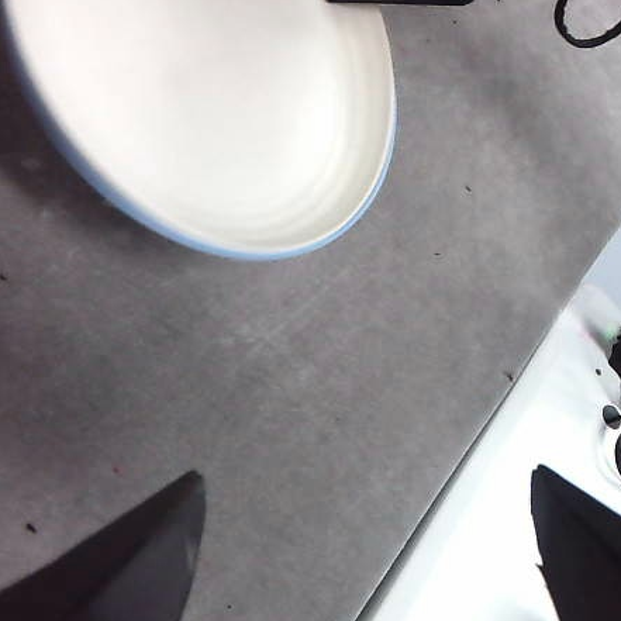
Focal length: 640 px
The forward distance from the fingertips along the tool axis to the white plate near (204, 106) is 27 cm.
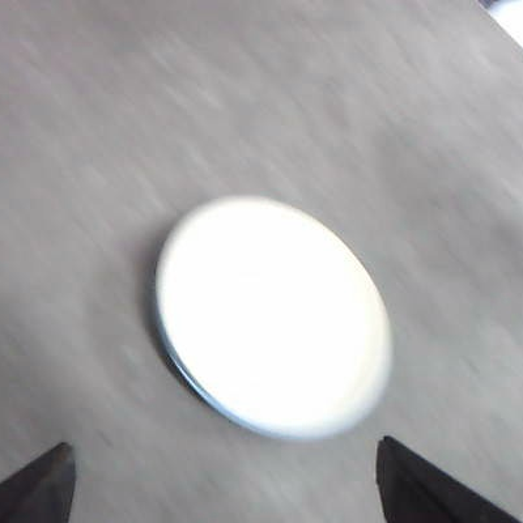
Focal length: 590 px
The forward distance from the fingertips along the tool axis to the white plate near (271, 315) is 37 cm.
